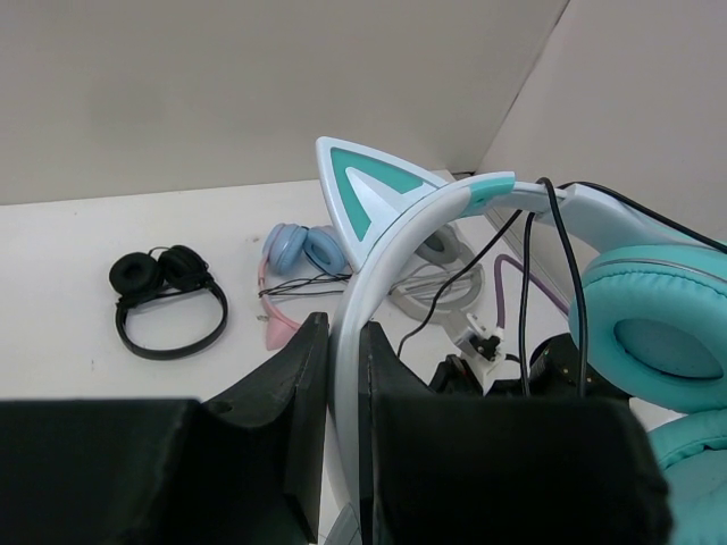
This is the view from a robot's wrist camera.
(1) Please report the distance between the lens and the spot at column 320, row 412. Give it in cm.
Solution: Close to 11.8 centimeters.
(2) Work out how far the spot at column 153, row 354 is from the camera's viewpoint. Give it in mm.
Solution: Around 593 millimeters.
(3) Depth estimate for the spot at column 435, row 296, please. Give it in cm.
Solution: About 78.9 centimeters from the camera.
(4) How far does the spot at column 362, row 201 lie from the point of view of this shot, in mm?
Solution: 153 millimeters from the camera.
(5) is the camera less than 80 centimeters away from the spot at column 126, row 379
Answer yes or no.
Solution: yes
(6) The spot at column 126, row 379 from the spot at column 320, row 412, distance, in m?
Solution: 0.553 meters
